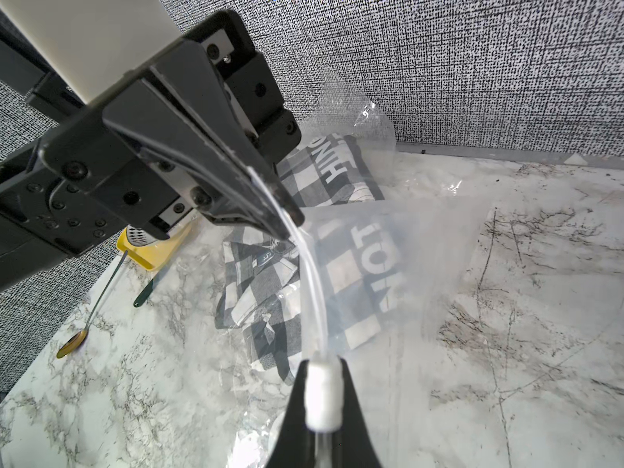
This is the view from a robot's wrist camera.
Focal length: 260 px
The scene depth at the white slider clip at (x=322, y=406) is 7.2 centimeters.
Along the camera's viewing axis, pixel (x=250, y=319) is 39.5 centimeters out.
The range from the camera to pixel (x=615, y=112) is 28.4 centimeters.
